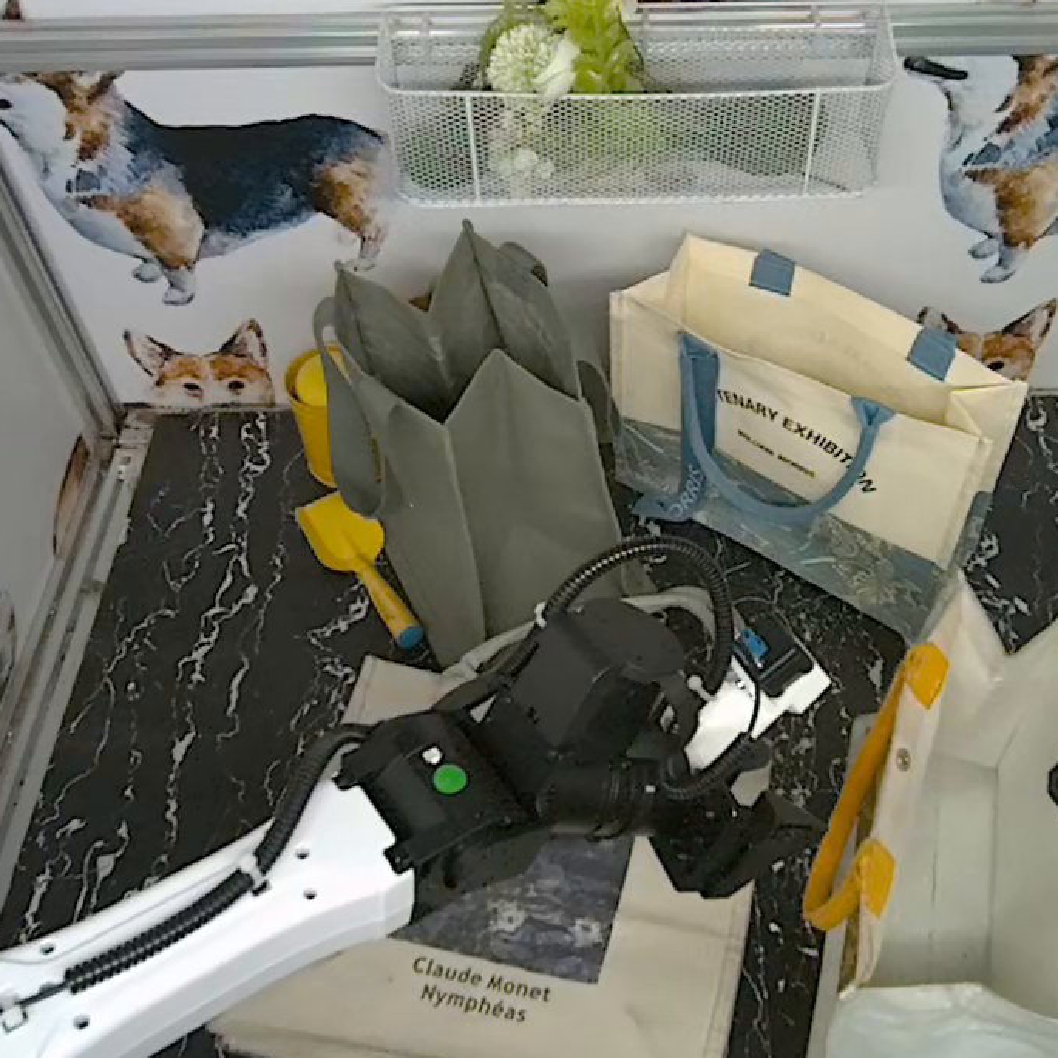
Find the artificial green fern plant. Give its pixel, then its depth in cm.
(575, 37), 83.4 cm
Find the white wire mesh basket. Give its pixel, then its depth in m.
(732, 99), 0.860 m
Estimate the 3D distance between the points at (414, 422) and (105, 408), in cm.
56.7
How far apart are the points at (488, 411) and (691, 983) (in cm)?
45.7
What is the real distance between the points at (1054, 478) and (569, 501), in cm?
53.6
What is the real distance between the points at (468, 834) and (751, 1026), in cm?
43.4
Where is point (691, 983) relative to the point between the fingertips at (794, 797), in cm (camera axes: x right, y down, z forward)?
-5.3, 16.8, 13.3
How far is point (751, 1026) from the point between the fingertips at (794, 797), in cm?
24.2
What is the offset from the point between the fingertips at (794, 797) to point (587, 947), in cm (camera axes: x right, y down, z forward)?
-12.9, 15.2, 15.9
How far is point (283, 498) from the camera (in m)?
1.17
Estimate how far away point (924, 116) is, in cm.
100.6
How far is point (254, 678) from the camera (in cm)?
103.3
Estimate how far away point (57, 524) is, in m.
1.19
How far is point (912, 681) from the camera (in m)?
0.77
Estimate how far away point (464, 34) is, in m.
0.91
